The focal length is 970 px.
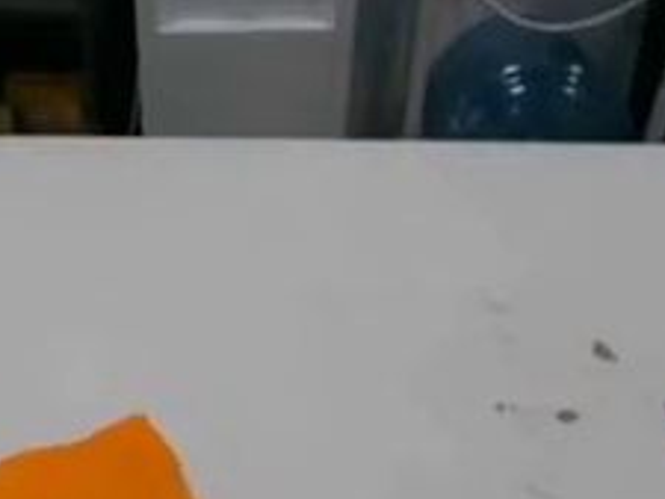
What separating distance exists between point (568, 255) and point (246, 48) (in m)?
1.105

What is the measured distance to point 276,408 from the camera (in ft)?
0.896

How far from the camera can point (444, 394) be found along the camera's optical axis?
0.283 meters

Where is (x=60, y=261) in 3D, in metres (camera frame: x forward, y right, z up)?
(0.325, -0.093, -0.003)

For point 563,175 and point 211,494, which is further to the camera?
point 563,175

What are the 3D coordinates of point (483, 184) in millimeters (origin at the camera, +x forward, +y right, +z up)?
(381, 52, 23)

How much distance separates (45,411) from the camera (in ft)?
0.865

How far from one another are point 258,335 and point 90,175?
4.58 inches

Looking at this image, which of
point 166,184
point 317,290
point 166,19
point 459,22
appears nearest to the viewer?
point 317,290

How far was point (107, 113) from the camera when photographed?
66.24 inches

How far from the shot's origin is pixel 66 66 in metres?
1.745

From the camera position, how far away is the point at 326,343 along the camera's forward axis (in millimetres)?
298

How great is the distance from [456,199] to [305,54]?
106.8cm

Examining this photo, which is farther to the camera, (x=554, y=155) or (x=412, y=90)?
(x=412, y=90)

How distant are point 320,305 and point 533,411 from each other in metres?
0.072

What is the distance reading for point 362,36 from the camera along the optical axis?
1.713 m

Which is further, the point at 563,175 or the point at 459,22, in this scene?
the point at 459,22

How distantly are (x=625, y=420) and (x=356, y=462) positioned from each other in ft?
0.243

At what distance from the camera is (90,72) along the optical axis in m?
1.542

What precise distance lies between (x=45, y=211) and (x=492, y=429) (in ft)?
0.586

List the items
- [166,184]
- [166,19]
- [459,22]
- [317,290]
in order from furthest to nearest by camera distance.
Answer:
[459,22] > [166,19] > [166,184] > [317,290]

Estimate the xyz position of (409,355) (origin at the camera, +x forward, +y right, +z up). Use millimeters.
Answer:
(297, 21, -32)

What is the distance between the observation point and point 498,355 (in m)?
0.300
